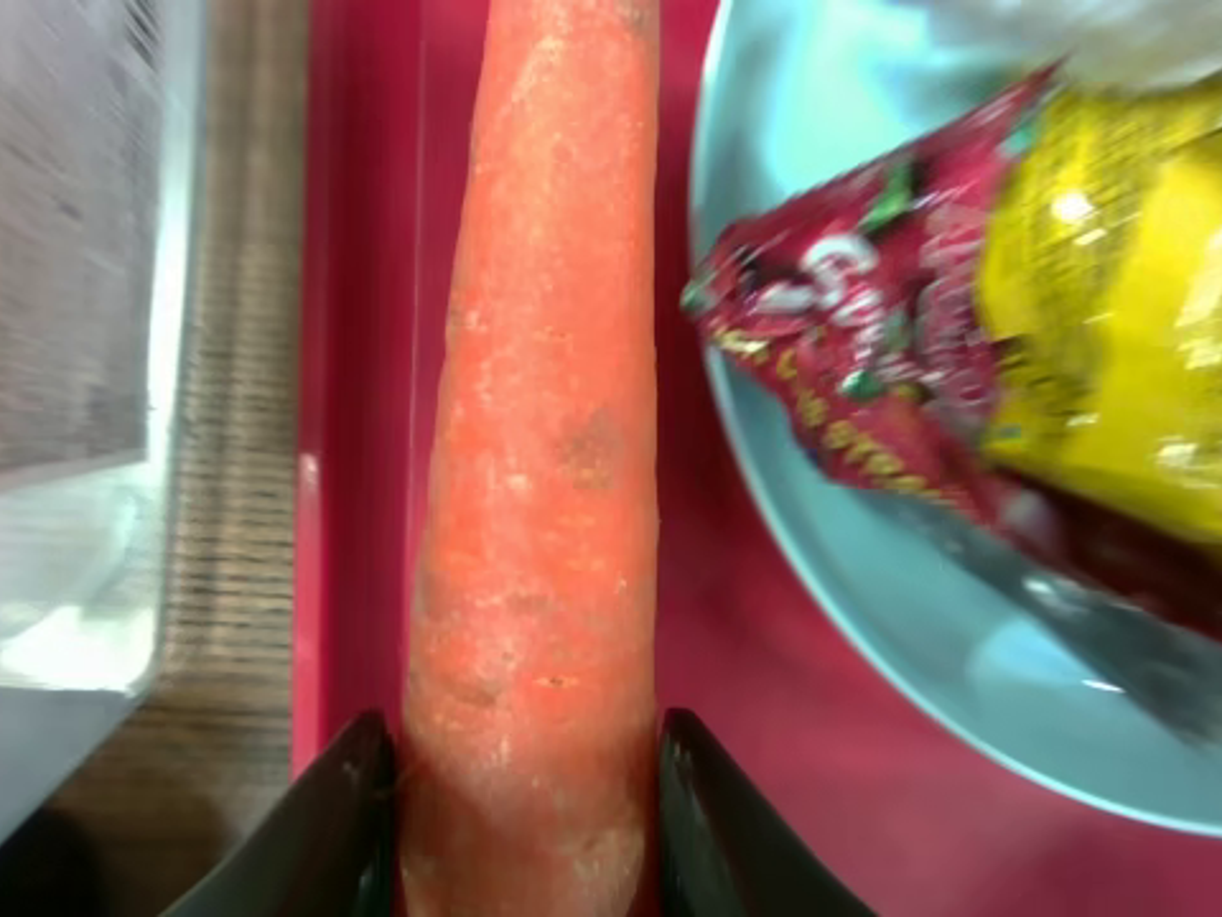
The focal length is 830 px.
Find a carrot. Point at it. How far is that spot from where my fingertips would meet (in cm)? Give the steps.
Where the fingertips would meet: pixel (524, 754), depth ~ 9.5 cm
Carrot: pixel (528, 704), depth ~ 8.2 cm
Ahead = object depth - fingertip depth = 8.2 - 9.5 = -1.3 cm
Right of the fingertips ~ 0.0 cm
Down from the fingertips ~ -1.0 cm
Total distance = sqrt(ahead**2 + right**2 + down**2) = sqrt((-1.3)**2 + 0.0**2 + (-1.0)**2) = 1.6 cm
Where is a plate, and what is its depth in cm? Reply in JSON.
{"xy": [828, 77], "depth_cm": 13.2}
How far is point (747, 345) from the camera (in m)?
0.11
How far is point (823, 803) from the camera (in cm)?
14.2
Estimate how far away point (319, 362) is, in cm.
12.4
